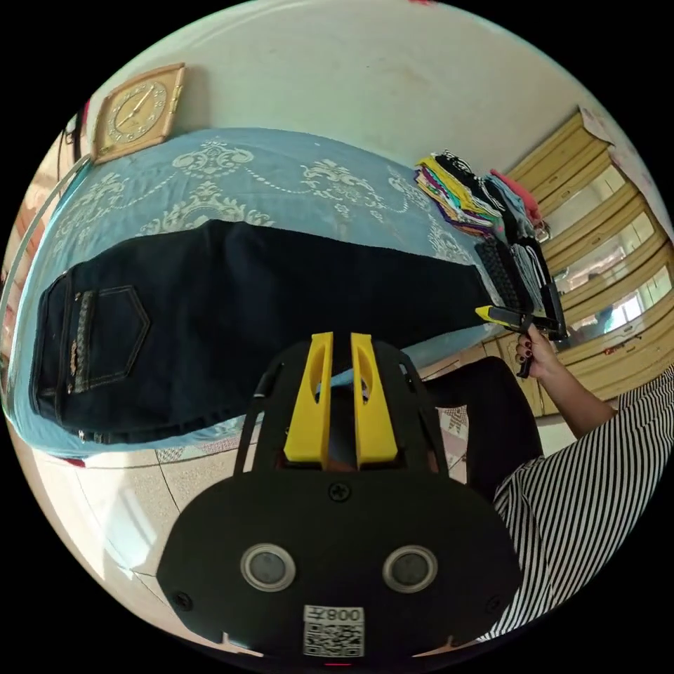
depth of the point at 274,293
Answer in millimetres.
394

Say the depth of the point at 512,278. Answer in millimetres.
897

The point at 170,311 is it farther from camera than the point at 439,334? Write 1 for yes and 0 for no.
0

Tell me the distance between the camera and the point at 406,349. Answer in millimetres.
490

